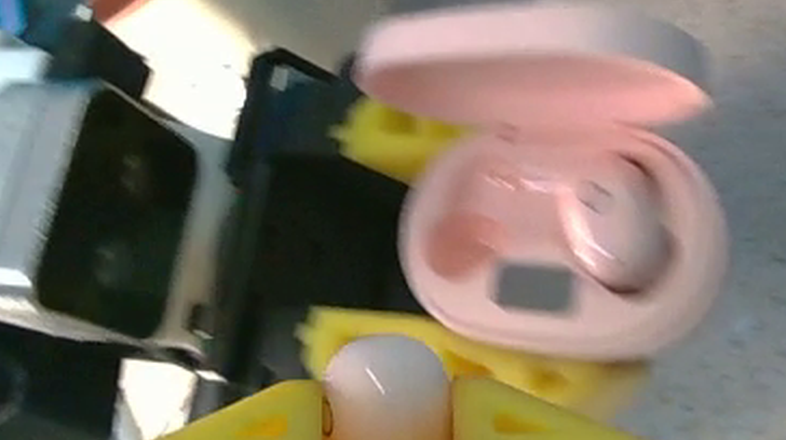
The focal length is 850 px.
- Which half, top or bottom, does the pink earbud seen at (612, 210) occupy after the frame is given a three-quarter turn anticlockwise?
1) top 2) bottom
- 2) bottom
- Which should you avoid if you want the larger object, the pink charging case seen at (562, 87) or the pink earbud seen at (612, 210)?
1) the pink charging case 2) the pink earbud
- 2) the pink earbud
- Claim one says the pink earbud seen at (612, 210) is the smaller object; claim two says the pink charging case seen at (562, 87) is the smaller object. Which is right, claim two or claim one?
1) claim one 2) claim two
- 1) claim one
